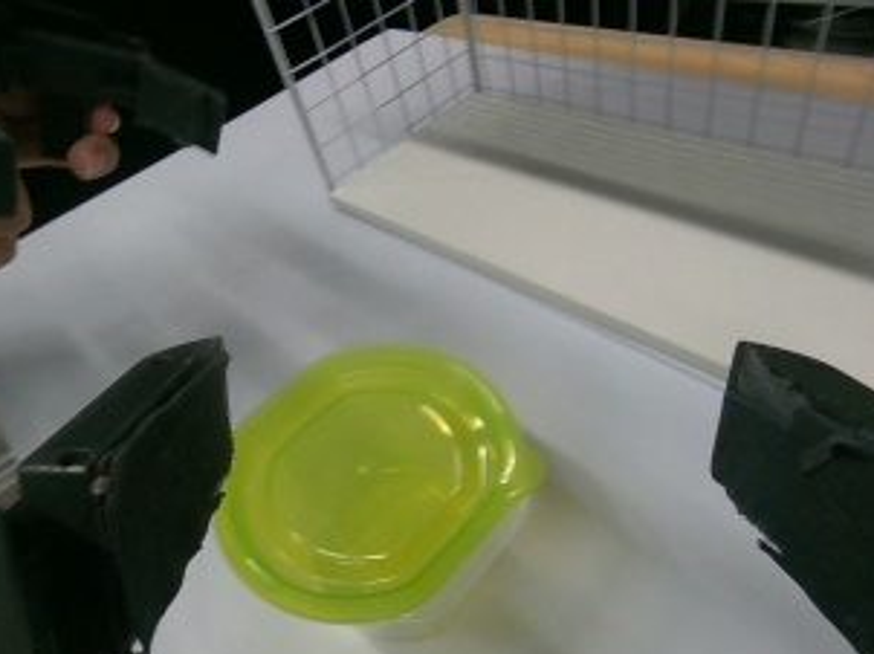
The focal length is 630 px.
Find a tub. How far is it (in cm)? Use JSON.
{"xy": [377, 478], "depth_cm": 20.8}
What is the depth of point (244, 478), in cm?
21.9
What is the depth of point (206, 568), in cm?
26.6
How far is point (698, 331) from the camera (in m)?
0.275
